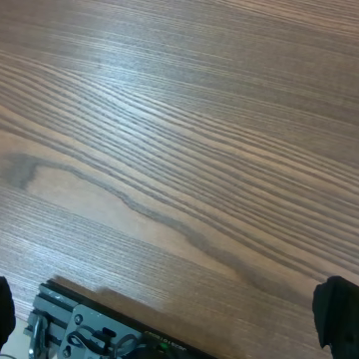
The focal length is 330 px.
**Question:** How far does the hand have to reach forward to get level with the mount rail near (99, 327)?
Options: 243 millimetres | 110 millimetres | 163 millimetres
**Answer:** 163 millimetres

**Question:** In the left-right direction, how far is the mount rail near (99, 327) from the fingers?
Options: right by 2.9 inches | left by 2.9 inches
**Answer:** left by 2.9 inches

